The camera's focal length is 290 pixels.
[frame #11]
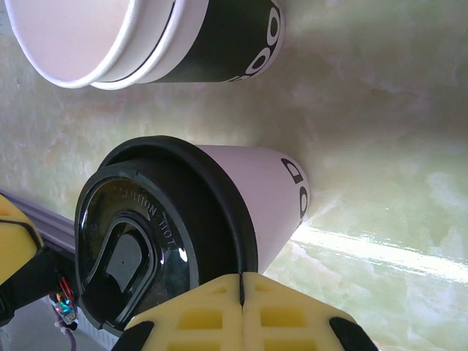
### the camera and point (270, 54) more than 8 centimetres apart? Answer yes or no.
Yes

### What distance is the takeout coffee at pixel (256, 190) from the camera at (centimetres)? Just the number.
11.7

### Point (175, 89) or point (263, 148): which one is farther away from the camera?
point (175, 89)

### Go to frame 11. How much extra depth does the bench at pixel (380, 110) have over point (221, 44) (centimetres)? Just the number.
3.2

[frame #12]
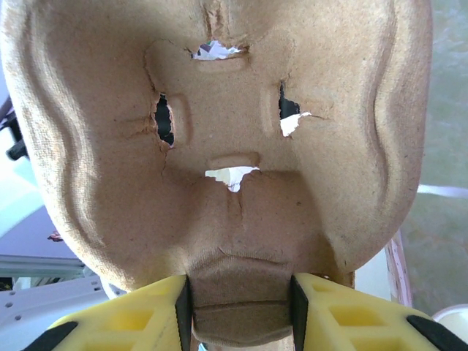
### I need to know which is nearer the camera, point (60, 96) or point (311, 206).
point (60, 96)

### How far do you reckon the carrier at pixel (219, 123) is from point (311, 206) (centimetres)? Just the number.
4.5

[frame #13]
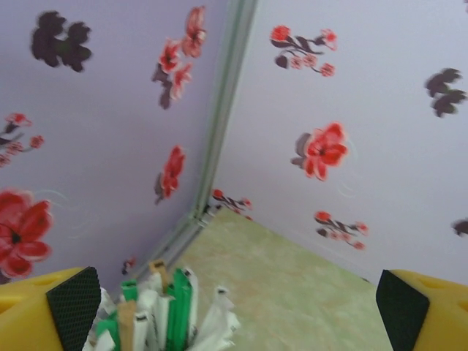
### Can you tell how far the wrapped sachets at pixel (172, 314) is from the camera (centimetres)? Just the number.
29.6

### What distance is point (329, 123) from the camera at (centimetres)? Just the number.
49.2

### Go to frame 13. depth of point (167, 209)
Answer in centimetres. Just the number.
58.4

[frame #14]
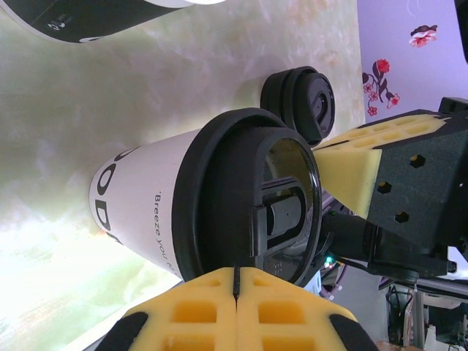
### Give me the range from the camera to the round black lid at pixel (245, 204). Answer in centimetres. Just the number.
9.6

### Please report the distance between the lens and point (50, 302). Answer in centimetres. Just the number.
16.3

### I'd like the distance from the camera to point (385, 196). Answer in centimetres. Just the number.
13.3

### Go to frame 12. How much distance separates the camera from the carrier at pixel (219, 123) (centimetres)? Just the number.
10.5

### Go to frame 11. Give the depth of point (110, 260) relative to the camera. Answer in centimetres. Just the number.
11.4

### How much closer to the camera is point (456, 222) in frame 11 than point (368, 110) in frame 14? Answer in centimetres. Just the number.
49.5

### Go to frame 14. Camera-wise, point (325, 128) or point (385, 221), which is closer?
point (385, 221)

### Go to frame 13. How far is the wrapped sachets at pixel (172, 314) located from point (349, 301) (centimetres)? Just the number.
41.4

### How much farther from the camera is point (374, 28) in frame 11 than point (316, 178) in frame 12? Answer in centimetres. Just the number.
5.7

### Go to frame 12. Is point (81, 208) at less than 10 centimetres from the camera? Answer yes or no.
Yes

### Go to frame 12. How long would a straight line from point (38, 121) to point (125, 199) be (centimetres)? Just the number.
3.2

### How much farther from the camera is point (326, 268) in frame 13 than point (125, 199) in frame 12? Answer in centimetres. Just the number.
52.9

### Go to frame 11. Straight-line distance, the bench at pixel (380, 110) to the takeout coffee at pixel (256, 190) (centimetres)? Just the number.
9.7

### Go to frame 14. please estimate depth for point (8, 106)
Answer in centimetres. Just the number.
14.7

